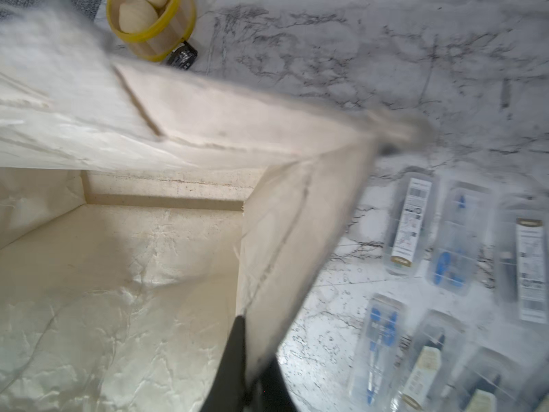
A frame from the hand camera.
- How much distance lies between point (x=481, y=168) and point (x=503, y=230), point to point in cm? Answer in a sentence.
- Measured in 3D, the distance from point (x=481, y=168) to point (x=503, y=230) is 8.0 cm.
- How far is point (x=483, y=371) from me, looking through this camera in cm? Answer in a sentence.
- Point (x=483, y=371) sits 31.2 cm from the camera.
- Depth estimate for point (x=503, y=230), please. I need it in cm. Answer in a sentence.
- Point (x=503, y=230) is at a depth of 33.0 cm.
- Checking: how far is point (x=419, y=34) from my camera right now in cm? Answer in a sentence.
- Point (x=419, y=34) has a depth from the camera of 38.8 cm.
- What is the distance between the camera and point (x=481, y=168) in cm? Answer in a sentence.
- Seen from the camera, point (x=481, y=168) lies at a depth of 34.6 cm.
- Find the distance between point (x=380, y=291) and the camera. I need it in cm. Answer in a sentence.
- Looking through the camera, point (x=380, y=291) is about 34.0 cm away.
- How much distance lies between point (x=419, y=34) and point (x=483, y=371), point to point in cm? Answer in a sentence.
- Measured point to point, point (x=419, y=34) and point (x=483, y=371) are 44.7 cm apart.
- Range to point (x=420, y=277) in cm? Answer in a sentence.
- From where the picture was taken, point (x=420, y=277) is about 33.5 cm away.
